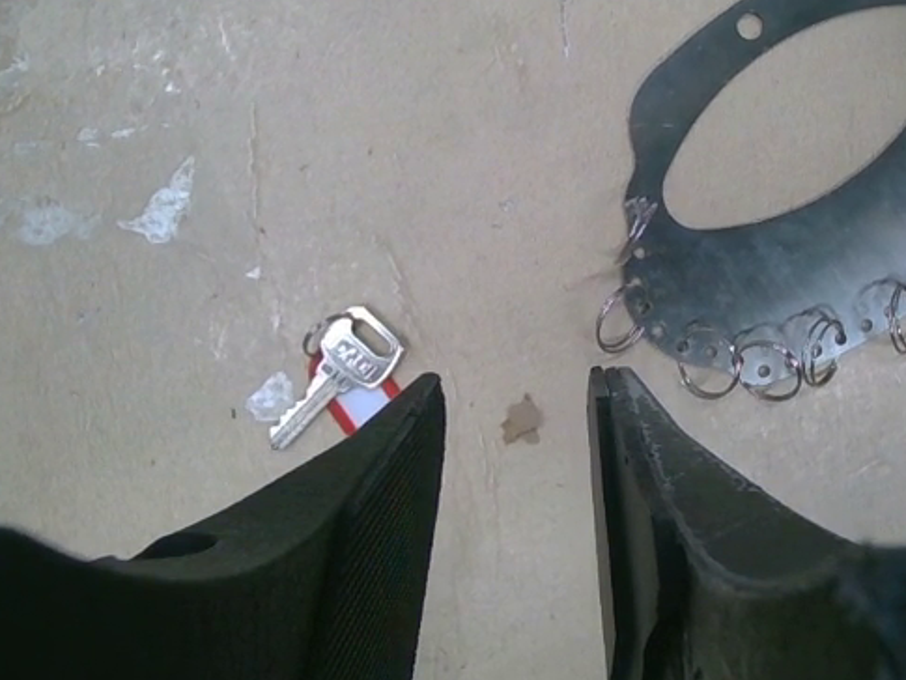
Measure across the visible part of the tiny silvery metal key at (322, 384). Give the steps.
Physical span ≈ 5.0 cm
Edges: (271, 436), (382, 325)
Span in pixels = √((382 − 271)² + (436 − 325)²) = 157 px
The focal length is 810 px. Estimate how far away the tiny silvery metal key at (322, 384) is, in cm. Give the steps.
Depth = focal length × physical span ÷ span in pixels = 810 × 5.0 ÷ 157 = 25.8 cm
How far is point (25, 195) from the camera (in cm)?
25.1
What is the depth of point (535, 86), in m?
0.26
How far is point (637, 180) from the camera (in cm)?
26.6
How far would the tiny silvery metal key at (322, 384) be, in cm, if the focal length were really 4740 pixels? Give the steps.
Depth = focal length × physical span ÷ span in pixels = 4740 × 5.0 ÷ 157 = 151.0 cm
